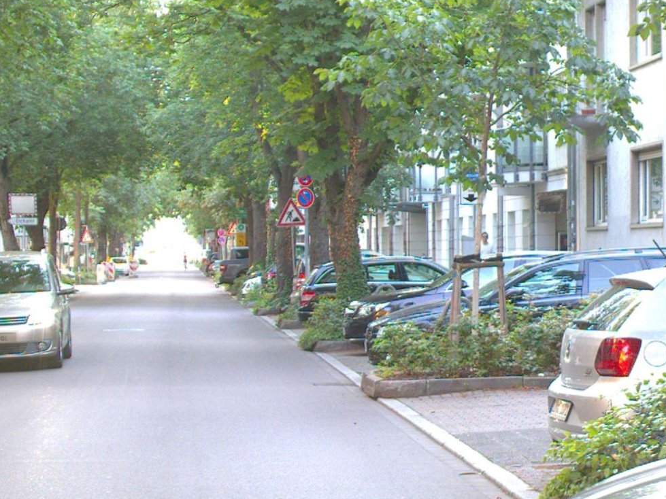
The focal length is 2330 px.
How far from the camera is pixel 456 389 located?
24915 mm

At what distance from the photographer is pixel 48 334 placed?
3196 centimetres

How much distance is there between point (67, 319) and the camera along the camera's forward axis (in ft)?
106

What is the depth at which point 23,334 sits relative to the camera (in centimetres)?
3193

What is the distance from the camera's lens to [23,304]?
3188cm

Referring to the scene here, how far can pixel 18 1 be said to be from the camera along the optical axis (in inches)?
1657

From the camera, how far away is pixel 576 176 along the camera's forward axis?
54476 millimetres

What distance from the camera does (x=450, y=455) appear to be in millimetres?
18377

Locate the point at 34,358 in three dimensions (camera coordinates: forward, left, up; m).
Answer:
(34.63, 4.40, -1.60)

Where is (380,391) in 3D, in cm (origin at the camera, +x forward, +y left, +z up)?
(2695, -55, -163)

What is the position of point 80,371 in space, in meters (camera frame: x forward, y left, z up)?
(30.75, 3.31, -1.59)

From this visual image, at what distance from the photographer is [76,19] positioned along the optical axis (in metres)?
48.6
